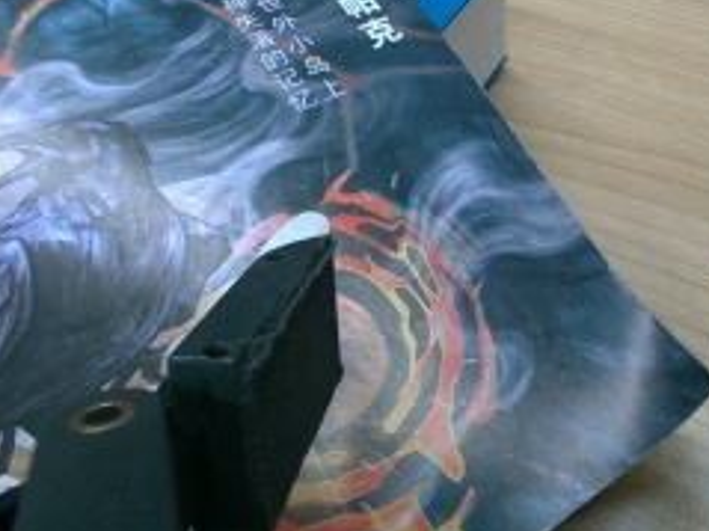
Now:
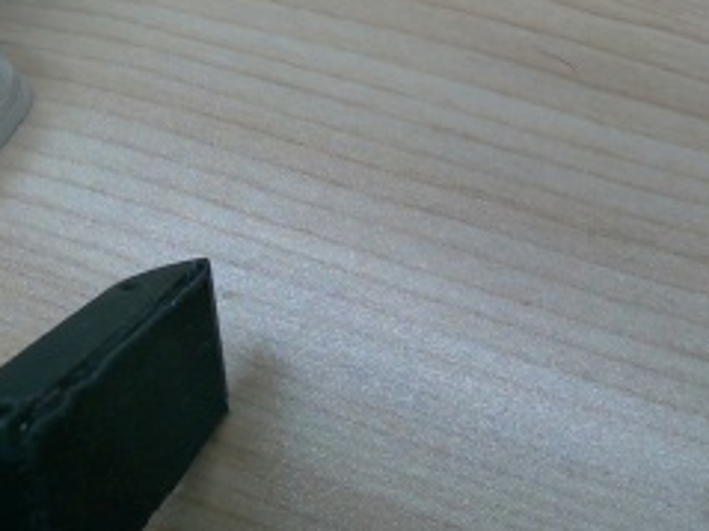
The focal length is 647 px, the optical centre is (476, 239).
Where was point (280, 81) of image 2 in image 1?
[683, 279]
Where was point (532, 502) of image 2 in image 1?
out of view
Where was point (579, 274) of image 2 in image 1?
out of view
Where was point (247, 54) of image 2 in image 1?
[652, 253]
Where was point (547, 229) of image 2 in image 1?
out of view
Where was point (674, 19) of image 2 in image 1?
out of view
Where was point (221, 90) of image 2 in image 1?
[636, 283]
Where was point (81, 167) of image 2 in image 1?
hidden
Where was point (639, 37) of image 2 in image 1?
out of view
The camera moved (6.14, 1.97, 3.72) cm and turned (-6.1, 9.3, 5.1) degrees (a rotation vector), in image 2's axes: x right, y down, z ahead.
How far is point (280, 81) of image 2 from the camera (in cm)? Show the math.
Match in image 1: (683, 279)
Lens distortion: small
Without the rotation = (683, 279) rotated by (6.1, -9.3, -5.1) degrees = (572, 196)
Disparity in x = 572 - 280 = 292 px
Pixels from centre = 572 - 476 = 96 px
Depth = (focal length * move right - pixels from centre * move ahead) / disparity = (647 * 6.14 - 96 * 3.72) / 292 = (3972.58 - 357.12) / 292 = 3615.46 / 292 = 12.4 cm
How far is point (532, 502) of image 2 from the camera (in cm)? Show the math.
Match in image 1: out of view, so can't triangulate
Depth by eye: about 9.0 cm
